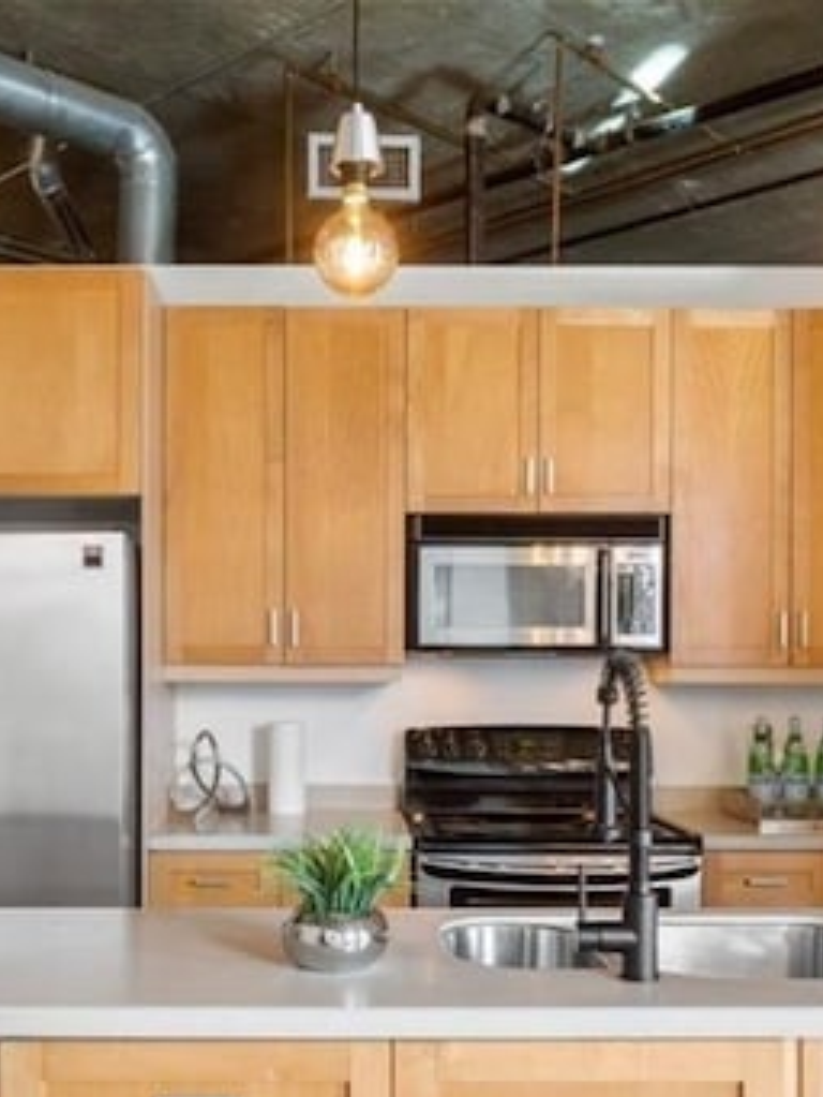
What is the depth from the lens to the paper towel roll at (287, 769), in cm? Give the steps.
Edge pixels: (283, 720), (285, 819)
Real size parallel to the image plane: about 30.8 cm
Apparent size = sqrt((285 - 283)^2 + (819 - 720)^2) = 99 px
Focal length: about 1120 px
Distance = focal length * real size / apparent size = 1120 * 30.8 / 99 = 348.4 cm
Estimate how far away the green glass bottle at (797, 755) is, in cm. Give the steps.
Edge pixels: (795, 715), (795, 804)
Real size parallel to the image plane: about 27.7 cm
Apparent size = 804 - 715 = 89 px
Distance = focal length * real size / apparent size = 1120 * 27.7 / 89 = 348.6 cm
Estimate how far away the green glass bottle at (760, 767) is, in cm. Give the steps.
Edge pixels: (756, 717), (765, 807)
Real size parallel to the image plane: about 28.7 cm
Apparent size = sqrt((765 - 756)^2 + (807 - 717)^2) = 90 px
Distance = focal length * real size / apparent size = 1120 * 28.7 / 90 = 357.2 cm
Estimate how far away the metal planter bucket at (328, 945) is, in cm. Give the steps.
Edge pixels: (282, 943), (388, 938)
Real size parallel to the image plane: about 14.6 cm
Apparent size = sqrt((388 - 282)^2 + (943 - 938)^2) = 106 px
Distance = focal length * real size / apparent size = 1120 * 14.6 / 106 = 154.3 cm
